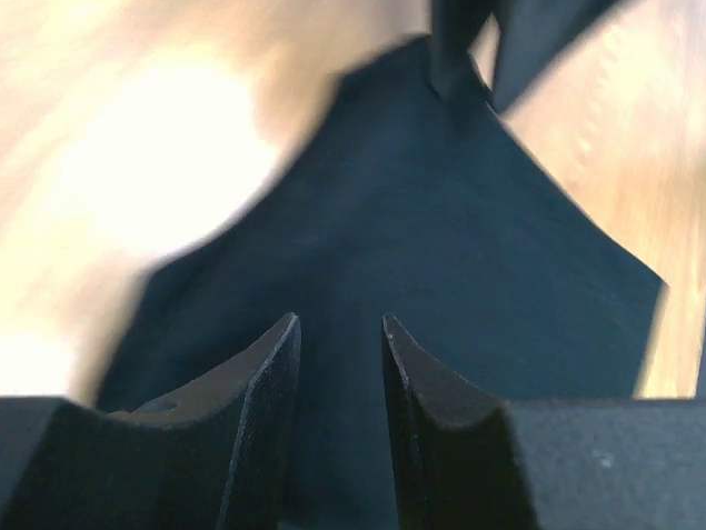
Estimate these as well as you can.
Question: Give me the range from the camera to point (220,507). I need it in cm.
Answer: Looks like 7.0 centimeters.

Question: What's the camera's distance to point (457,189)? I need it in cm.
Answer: Its depth is about 25.3 centimeters.

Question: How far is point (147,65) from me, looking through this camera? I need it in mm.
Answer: It's about 180 millimeters away.

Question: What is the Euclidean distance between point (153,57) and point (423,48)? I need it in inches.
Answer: My estimate is 5.9 inches.

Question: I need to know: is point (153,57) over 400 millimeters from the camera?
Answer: No

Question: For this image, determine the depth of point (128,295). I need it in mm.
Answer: 165 millimeters.

